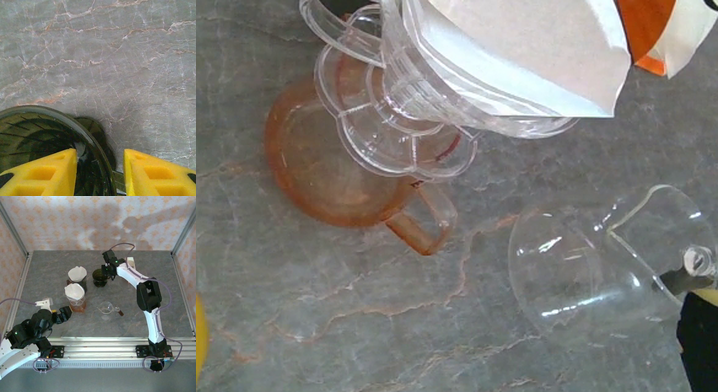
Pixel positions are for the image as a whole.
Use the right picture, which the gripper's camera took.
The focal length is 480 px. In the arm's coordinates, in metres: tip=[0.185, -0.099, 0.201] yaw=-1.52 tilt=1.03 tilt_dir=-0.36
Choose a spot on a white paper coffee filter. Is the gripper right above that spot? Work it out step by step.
White paper coffee filter: at (514, 3)
Where the gripper would land: (234, 351)
Gap right in the image ≈ 0.044 m
Gap up in the image ≈ 0.111 m
Image right, in the arm's axes = (cos(yaw), sin(yaw)) = (cos(-1.52), sin(-1.52)) = (0.051, -0.999)
Image up, in the arm's axes = (-sin(yaw), cos(yaw)) = (0.999, 0.051)
Move = gap right × image right + gap up × image up = 0.044 × (0.051, -0.999) + 0.111 × (0.999, 0.051) = (0.113, -0.038) m
New position = tip + move = (0.185, -0.099) + (0.113, -0.038) = (0.298, -0.137) m
Distance to move = √(0.113² + (-0.038)²) = 0.119 m
Lined up (within 0.02 m)? 0.119 ≥ 0.02, so no
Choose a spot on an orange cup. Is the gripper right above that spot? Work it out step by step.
Orange cup: at (330, 162)
Where the gripper would land: (234, 351)
Gap right in the image ≈ 0.040 m
Gap up in the image ≈ 0.110 m
Image right, in the arm's axes = (cos(yaw), sin(yaw)) = (cos(-1.52), sin(-1.52)) = (0.051, -0.999)
Image up, in the arm's axes = (-sin(yaw), cos(yaw)) = (0.999, 0.051)
Move = gap right × image right + gap up × image up = 0.040 × (0.051, -0.999) + 0.110 × (0.999, 0.051) = (0.112, -0.034) m
New position = tip + move = (0.185, -0.099) + (0.112, -0.034) = (0.297, -0.133) m
Distance to move = √(0.112² + (-0.034)²) = 0.117 m
Lined up (within 0.02 m)? 0.117 ≥ 0.02, so no
